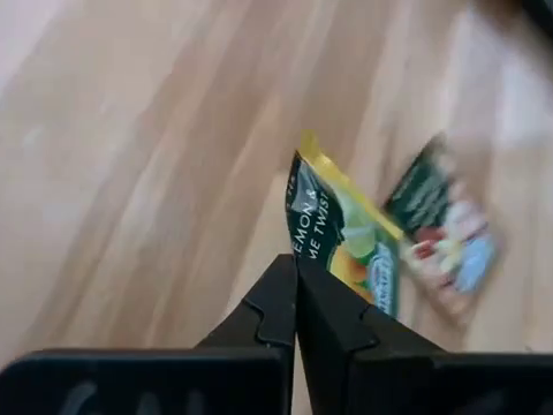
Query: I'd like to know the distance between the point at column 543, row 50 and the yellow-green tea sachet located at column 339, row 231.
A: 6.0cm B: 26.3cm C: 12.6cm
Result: B
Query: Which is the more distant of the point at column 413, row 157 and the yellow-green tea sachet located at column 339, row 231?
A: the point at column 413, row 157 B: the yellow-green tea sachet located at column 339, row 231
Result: A
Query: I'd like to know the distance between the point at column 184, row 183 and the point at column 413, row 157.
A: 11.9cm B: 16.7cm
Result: A
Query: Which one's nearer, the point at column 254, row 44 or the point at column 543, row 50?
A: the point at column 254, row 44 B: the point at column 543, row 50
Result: A
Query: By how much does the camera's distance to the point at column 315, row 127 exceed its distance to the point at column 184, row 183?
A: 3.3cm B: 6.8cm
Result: A
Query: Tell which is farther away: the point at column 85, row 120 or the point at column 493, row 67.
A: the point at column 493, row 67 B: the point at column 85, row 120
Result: A
